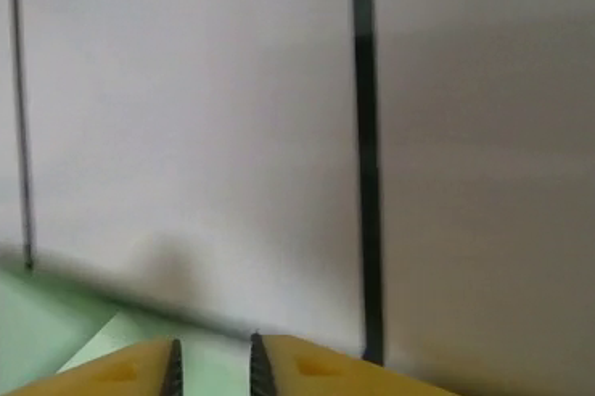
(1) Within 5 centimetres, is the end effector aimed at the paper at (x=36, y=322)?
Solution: no
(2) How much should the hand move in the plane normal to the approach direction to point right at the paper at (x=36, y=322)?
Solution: left by 4.7 centimetres, then down by 4.7 centimetres
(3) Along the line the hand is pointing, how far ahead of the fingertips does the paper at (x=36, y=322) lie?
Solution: 6.0 centimetres
